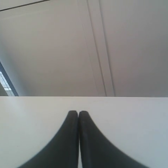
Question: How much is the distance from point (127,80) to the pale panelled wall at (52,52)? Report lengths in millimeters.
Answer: I'd say 562 mm.

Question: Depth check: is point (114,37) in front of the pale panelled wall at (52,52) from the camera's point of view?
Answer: Yes

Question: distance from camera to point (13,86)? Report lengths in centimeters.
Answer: 160.1 cm, roughly.

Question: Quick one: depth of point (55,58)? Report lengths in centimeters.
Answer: Roughly 125.3 cm from the viewpoint.

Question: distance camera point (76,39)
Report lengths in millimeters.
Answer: The camera is 1107 mm from point (76,39).

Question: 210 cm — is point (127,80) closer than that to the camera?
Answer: Yes

